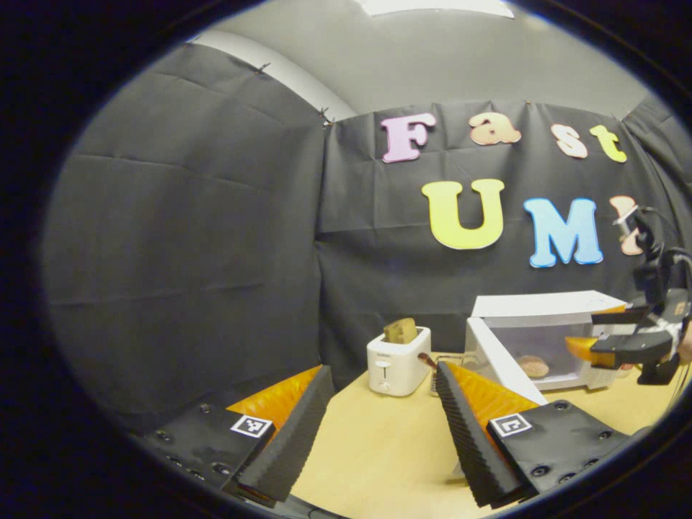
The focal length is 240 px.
In the comparison between the point at (291, 296) and the point at (386, 112), the closer to the camera is the point at (291, 296).
In the comparison between the point at (550, 386) and the point at (259, 205), the closer to the camera is the point at (550, 386).
The point at (533, 188) sits 720 millimeters from the camera.
In camera coordinates, the point at (502, 233) has a depth of 774 millimeters.
The picture puts the point at (508, 222) at a depth of 770 millimeters.
